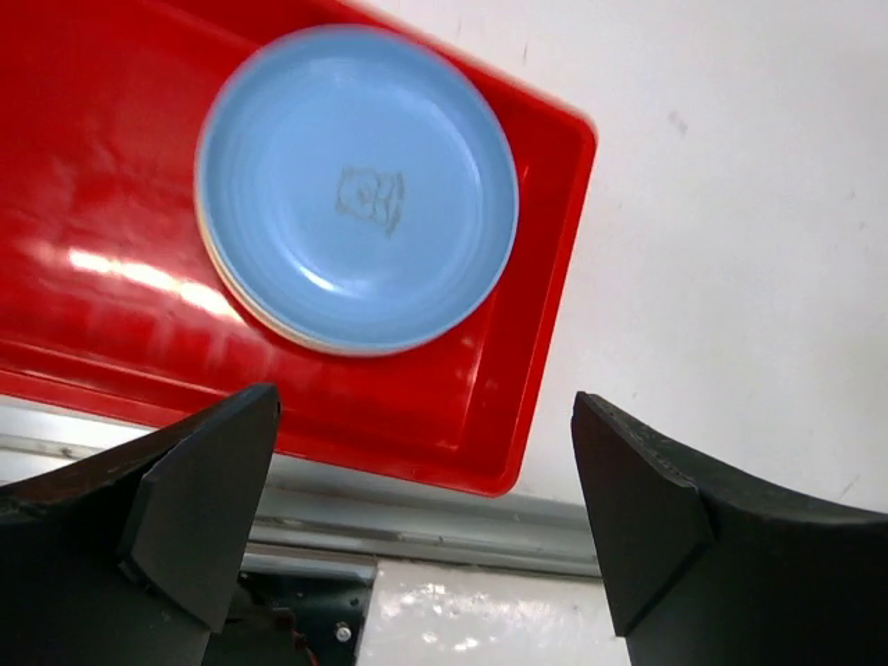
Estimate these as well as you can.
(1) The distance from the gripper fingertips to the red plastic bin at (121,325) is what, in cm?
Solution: 30.0 centimeters away.
